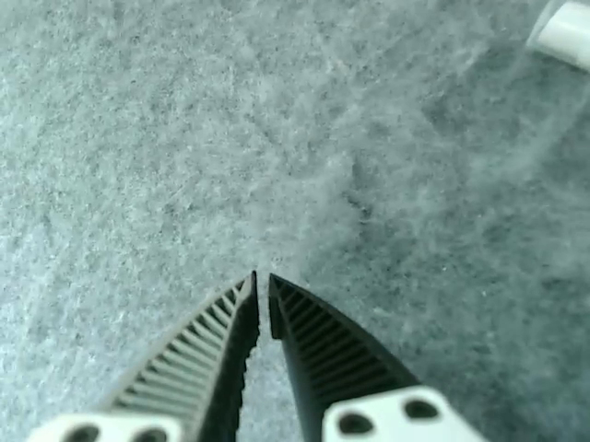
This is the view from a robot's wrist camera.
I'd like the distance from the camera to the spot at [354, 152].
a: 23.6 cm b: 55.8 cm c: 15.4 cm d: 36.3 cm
c
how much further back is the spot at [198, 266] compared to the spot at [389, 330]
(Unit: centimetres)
2.5 cm
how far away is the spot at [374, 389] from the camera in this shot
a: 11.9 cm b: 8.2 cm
b
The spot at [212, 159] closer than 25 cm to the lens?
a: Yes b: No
a
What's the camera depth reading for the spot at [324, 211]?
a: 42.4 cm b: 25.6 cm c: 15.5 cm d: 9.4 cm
c
